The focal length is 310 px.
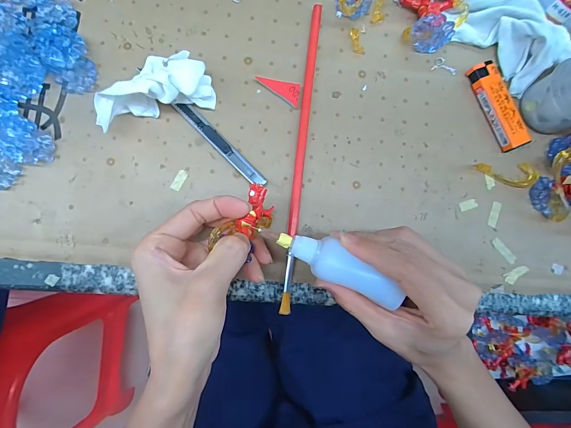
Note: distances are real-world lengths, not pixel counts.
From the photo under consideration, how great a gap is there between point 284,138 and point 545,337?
0.553 meters

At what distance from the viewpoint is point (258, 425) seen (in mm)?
376

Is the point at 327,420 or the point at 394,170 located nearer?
the point at 394,170

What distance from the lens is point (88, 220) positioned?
0.789 feet

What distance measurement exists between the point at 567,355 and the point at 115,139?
70.9cm

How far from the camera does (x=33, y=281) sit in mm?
238

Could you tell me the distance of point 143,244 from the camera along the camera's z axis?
0.192 meters

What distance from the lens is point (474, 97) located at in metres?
0.278

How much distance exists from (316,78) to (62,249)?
0.248 meters

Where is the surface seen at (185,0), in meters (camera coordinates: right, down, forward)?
(-0.086, -0.184, 0.266)

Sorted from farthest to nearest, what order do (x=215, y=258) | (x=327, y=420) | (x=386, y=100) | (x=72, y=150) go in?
(x=327, y=420)
(x=386, y=100)
(x=72, y=150)
(x=215, y=258)

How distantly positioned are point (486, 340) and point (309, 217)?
16.62 inches

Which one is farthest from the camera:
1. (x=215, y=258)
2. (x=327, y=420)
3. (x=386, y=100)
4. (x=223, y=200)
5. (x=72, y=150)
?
(x=327, y=420)

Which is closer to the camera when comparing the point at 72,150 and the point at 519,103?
the point at 72,150

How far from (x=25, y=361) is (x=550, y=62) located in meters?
0.824

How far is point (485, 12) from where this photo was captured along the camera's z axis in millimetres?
278

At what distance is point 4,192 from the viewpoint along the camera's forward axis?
236 mm

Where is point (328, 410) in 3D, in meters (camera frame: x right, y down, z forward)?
(0.051, 0.231, 0.364)

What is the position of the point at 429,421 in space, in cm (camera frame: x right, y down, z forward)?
(17.7, 25.5, 37.8)

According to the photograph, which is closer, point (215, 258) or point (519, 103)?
point (215, 258)

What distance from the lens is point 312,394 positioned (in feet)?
1.223

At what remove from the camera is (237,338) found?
16.38 inches

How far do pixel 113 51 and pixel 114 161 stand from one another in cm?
9.4
